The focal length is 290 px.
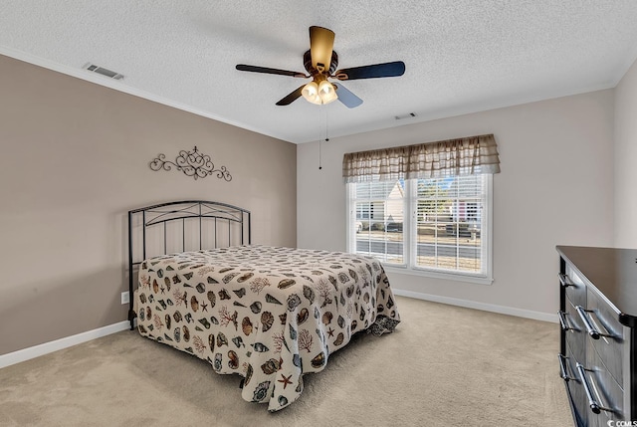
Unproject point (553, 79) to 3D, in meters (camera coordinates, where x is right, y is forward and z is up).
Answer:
(2.27, 2.85, 1.30)

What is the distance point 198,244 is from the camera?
377 cm

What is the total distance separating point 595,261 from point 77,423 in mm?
2893

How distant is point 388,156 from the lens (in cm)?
429

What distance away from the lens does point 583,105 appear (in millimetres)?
3049

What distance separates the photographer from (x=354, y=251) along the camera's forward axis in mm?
4727

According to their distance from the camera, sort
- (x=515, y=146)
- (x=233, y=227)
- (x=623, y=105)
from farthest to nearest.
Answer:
(x=233, y=227), (x=515, y=146), (x=623, y=105)

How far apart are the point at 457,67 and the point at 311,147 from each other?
2.91 meters

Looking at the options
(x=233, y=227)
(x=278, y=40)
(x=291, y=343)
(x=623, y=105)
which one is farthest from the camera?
(x=233, y=227)

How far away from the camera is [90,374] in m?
2.19

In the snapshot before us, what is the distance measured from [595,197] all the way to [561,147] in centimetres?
60

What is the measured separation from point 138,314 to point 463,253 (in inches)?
148

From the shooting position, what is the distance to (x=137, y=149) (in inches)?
125

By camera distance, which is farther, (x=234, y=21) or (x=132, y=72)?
(x=132, y=72)

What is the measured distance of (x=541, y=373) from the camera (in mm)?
2186

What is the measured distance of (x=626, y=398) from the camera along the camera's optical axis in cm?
78

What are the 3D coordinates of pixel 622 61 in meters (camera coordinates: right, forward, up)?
(2.59, 2.51, 1.30)

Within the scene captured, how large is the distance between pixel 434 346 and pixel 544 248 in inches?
70.1

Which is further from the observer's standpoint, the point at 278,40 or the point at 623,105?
the point at 623,105

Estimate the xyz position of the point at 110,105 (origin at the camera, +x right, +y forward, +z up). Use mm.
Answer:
(-2079, 2951, 1087)

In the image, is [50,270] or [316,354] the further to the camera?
[50,270]

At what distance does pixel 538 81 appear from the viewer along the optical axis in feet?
9.49

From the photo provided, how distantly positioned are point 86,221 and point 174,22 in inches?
78.4
